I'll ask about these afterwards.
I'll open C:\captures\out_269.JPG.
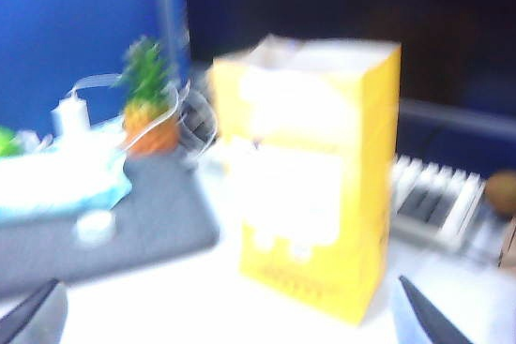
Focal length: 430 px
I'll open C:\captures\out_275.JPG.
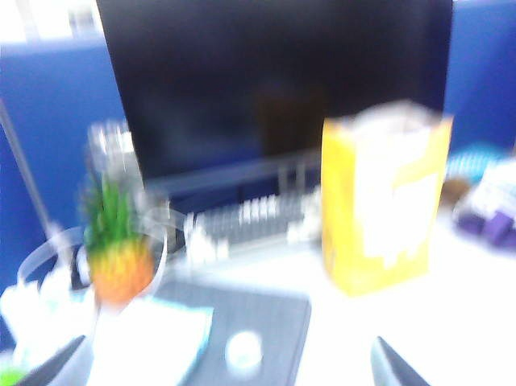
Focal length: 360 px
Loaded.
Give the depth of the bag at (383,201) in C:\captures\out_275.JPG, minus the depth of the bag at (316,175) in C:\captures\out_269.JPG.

11.0 cm.

